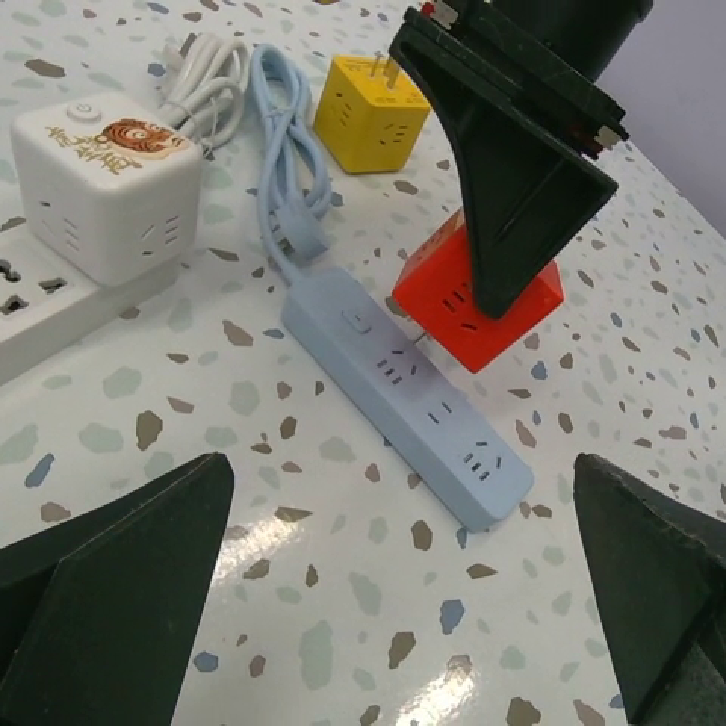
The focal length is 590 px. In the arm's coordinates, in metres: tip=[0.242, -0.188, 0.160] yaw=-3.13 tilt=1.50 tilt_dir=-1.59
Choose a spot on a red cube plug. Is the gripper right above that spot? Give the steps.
Red cube plug: at (431, 291)
Spot straight below the gripper: (271, 615)
Gap right in the picture ~ 0.034 m
Gap up in the picture ~ 0.125 m
Picture right, in the arm's axes = (cos(yaw), sin(yaw)) = (cos(-3.13), sin(-3.13)) = (-1.000, -0.012)
Picture up, in the arm's axes = (-sin(yaw), cos(yaw)) = (0.012, -1.000)
Move = gap right * picture right + gap up * picture up = 0.034 * (-1.000, -0.012) + 0.125 * (0.012, -1.000) = (-0.033, -0.125) m
Goal = tip + move = (0.242, -0.188) + (-0.033, -0.125) = (0.209, -0.313) m
Length of the move = sqrt((-0.033)**2 + (-0.125)**2) = 0.129 m
Lined up (within 0.02 m)? 0.129 >= 0.02, so no
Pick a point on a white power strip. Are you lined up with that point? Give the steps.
White power strip: at (15, 303)
Spot straight below the gripper: (271, 615)
Gap right in the picture ~ -0.138 m
Gap up in the picture ~ 0.110 m
Picture right, in the arm's axes = (cos(yaw), sin(yaw)) = (cos(-3.13), sin(-3.13)) = (-1.000, -0.012)
Picture up, in the arm's axes = (-sin(yaw), cos(yaw)) = (0.012, -1.000)
Move = gap right * picture right + gap up * picture up = -0.138 * (-1.000, -0.012) + 0.110 * (0.012, -1.000) = (0.139, -0.108) m
Goal = tip + move = (0.242, -0.188) + (0.139, -0.108) = (0.381, -0.296) m
Length of the move = sqrt(0.139**2 + (-0.108)**2) = 0.176 m
Lined up (within 0.02 m)? 0.176 >= 0.02, so no
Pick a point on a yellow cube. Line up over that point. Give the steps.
Yellow cube: at (368, 124)
Spot straight below the gripper: (271, 615)
Gap right in the picture ~ 0.006 m
Gap up in the picture ~ 0.322 m
Picture right, in the arm's axes = (cos(yaw), sin(yaw)) = (cos(-3.13), sin(-3.13)) = (-1.000, -0.012)
Picture up, in the arm's axes = (-sin(yaw), cos(yaw)) = (0.012, -1.000)
Move = gap right * picture right + gap up * picture up = 0.006 * (-1.000, -0.012) + 0.322 * (0.012, -1.000) = (-0.002, -0.322) m
Goal = tip + move = (0.242, -0.188) + (-0.002, -0.322) = (0.240, -0.510) m
Length of the move = sqrt((-0.002)**2 + (-0.322)**2) = 0.322 m
Lined up before the move (within 0.02 m)? 0.322 >= 0.02, so no
